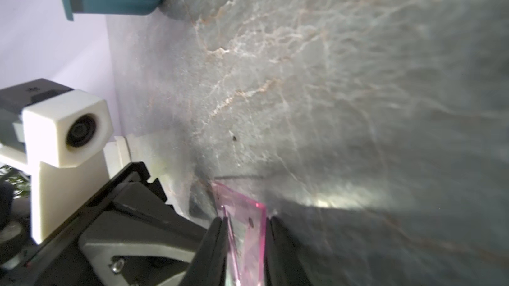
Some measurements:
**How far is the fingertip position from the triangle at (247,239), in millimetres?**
28 millimetres

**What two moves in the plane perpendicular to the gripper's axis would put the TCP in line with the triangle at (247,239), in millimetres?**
right by 2 millimetres, then down by 25 millimetres

